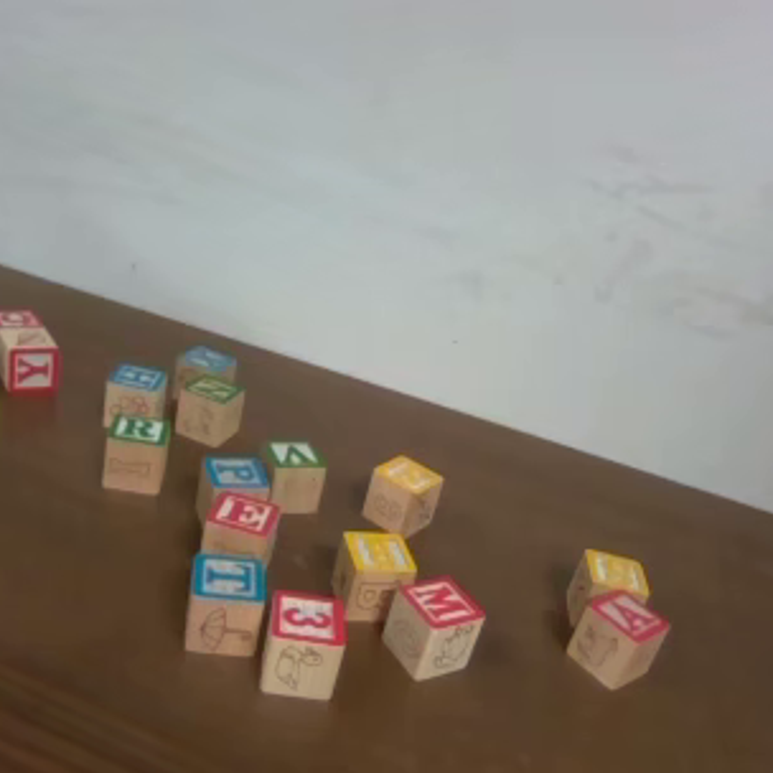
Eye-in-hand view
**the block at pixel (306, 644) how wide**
1.2 inches

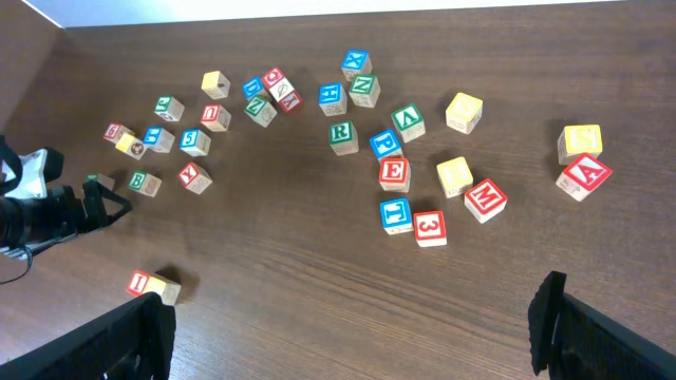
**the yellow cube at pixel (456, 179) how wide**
1.3 inches

